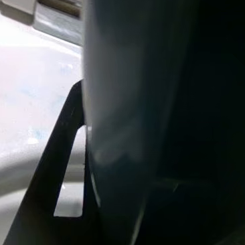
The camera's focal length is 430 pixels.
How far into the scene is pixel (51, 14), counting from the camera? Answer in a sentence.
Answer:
The distance from the camera to pixel (51, 14) is 23.3 centimetres.
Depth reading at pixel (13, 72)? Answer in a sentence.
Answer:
In camera coordinates, pixel (13, 72) has a depth of 23.0 centimetres.
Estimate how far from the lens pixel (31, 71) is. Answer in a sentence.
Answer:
Along the camera's viewing axis, pixel (31, 71) is 23.2 centimetres out.
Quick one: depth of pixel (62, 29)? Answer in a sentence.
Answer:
As far as I can tell, pixel (62, 29) is 23.9 centimetres from the camera.
